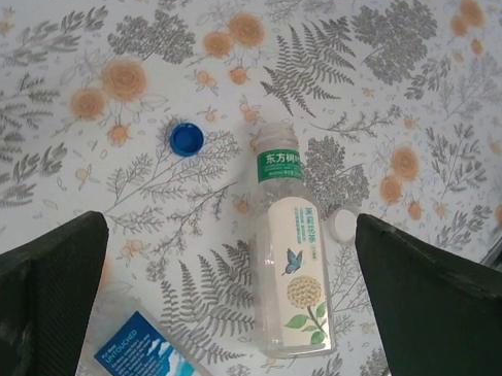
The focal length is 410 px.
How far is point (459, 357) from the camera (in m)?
0.080
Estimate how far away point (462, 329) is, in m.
0.079
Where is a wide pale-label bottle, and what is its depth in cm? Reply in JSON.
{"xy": [292, 263], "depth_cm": 32.7}
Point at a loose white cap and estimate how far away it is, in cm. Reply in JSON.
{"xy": [342, 223], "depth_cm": 41.6}
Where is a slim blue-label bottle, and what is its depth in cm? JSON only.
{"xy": [159, 370], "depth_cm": 28.0}
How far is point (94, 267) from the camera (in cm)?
13.8
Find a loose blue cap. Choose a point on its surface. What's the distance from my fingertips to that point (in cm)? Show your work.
Where the fingertips would meet: pixel (229, 220), depth ≈ 14.9 cm
Loose blue cap: pixel (187, 138), depth ≈ 37.9 cm
Ahead = object depth - fingertip depth = 37.9 - 14.9 = 23.0 cm
Right of the fingertips ≈ -3.8 cm
Down from the fingertips ≈ -4.8 cm
Total distance = sqrt(ahead^2 + right^2 + down^2) = sqrt(23.0^2 + (-3.8)^2 + (-4.8)^2) = 23.8 cm
